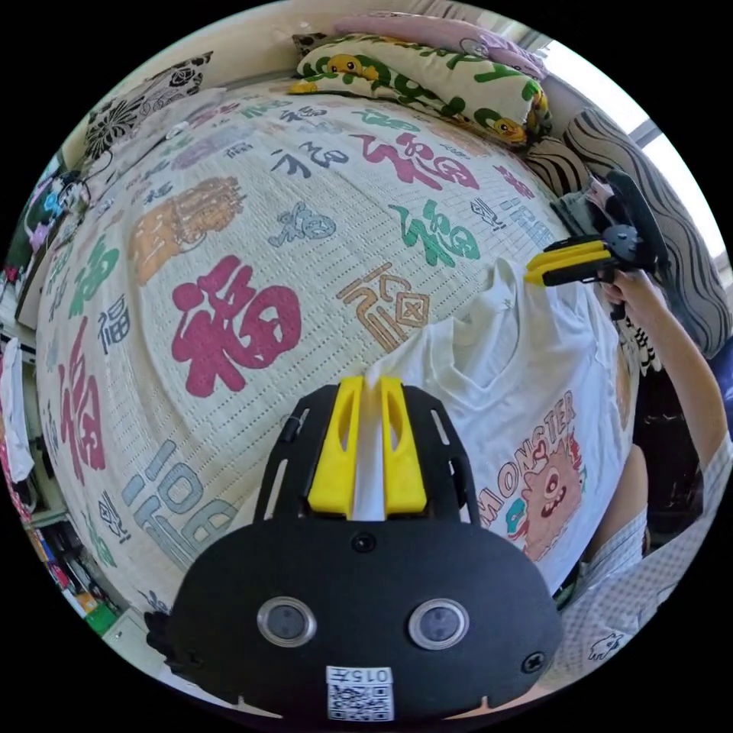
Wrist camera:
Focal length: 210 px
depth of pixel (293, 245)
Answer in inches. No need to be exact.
8 inches or so.

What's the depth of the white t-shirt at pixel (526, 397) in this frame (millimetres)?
The camera is 233 millimetres from the white t-shirt at pixel (526, 397).

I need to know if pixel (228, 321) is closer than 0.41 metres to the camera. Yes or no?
yes

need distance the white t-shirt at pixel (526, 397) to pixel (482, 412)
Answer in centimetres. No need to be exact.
roughly 8 centimetres

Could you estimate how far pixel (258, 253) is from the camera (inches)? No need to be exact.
It's about 8 inches away.

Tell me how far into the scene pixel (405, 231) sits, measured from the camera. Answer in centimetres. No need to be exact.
23 centimetres or so.

